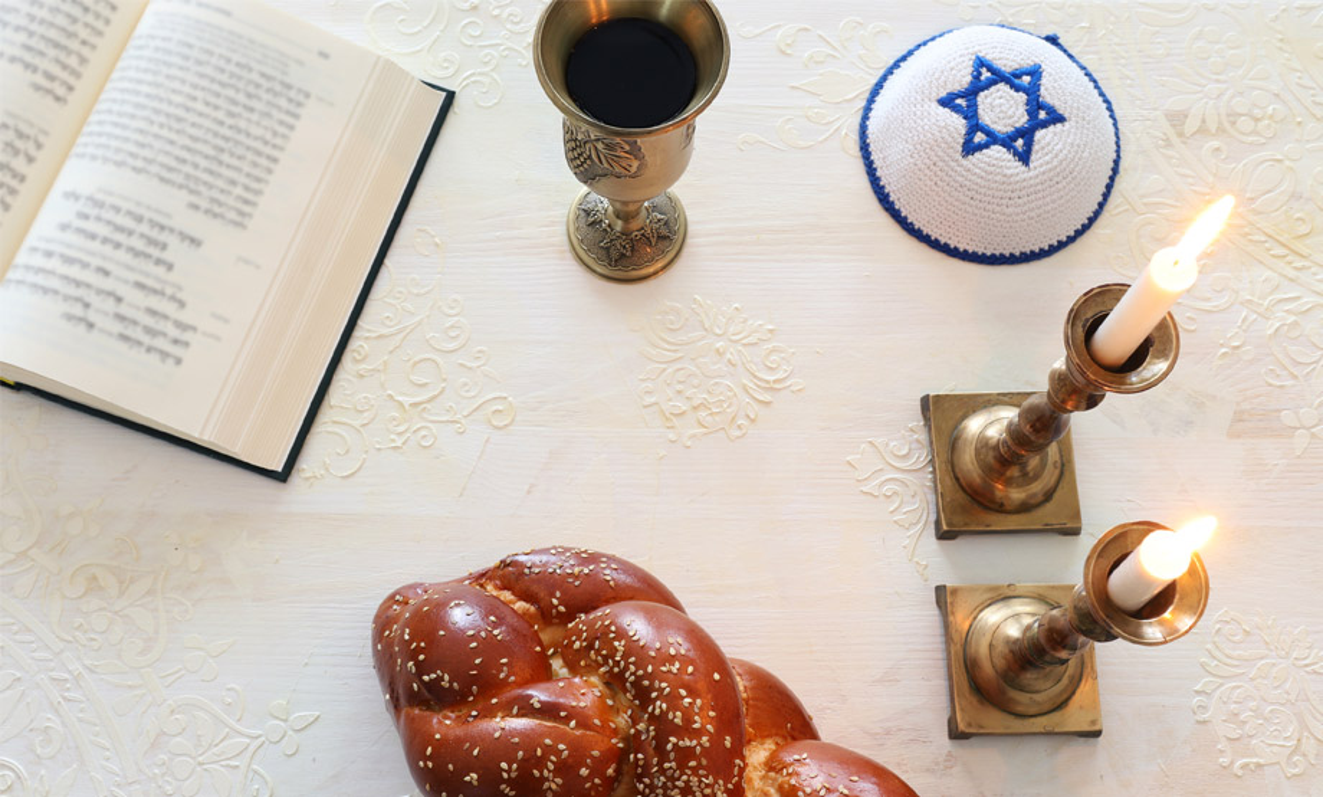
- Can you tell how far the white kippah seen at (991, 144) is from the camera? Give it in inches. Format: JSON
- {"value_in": 31.8}
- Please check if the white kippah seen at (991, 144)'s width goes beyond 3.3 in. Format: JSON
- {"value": true}
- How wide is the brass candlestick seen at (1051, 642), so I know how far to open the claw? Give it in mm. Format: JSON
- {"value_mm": 88}
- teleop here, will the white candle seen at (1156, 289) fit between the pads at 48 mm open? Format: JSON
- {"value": true}
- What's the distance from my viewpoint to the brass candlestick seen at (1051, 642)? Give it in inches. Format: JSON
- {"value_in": 28.1}
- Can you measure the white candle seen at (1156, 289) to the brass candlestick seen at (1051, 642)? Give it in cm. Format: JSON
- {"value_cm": 19.3}
